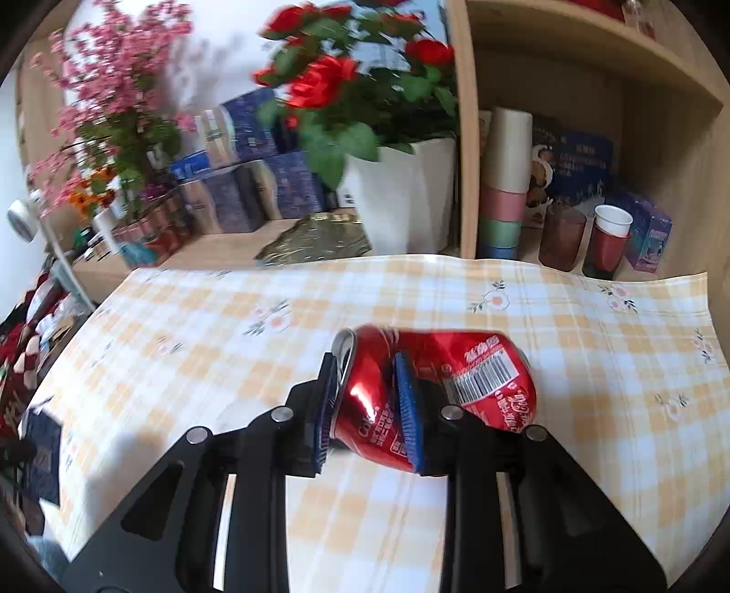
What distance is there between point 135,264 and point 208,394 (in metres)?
0.63

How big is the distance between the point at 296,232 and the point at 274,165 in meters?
0.16

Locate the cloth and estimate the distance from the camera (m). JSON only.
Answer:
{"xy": [571, 345], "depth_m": 0.231}

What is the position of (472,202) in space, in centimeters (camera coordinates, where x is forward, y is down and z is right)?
(29.5, -10.3, 12.3)

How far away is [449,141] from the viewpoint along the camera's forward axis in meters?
0.30

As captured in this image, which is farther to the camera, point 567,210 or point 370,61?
point 567,210

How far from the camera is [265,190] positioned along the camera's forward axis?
2.007ft

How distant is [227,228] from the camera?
65.2cm

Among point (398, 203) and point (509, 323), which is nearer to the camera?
point (509, 323)

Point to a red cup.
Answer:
(608,241)

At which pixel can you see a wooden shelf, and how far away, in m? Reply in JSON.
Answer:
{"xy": [464, 137], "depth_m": 0.251}

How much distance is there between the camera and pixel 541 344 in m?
0.24

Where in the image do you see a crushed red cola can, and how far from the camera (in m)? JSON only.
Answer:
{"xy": [485, 378], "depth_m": 0.127}

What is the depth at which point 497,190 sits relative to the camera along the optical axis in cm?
31.3

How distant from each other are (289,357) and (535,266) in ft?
1.08

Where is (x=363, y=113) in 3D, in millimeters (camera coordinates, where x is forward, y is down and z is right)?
(254, -189, -2)

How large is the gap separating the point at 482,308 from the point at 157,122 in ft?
3.39

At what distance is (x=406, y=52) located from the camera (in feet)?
0.81

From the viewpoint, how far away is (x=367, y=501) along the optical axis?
16.3cm

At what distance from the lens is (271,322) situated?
330 mm

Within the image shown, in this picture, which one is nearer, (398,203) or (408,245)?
(398,203)
